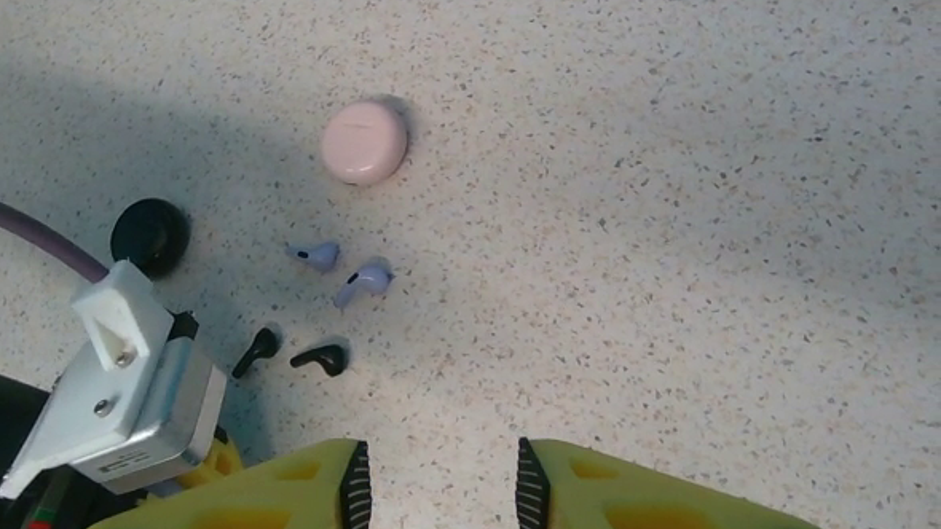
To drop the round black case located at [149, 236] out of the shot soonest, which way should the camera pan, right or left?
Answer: right
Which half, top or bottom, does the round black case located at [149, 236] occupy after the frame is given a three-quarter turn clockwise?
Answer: bottom
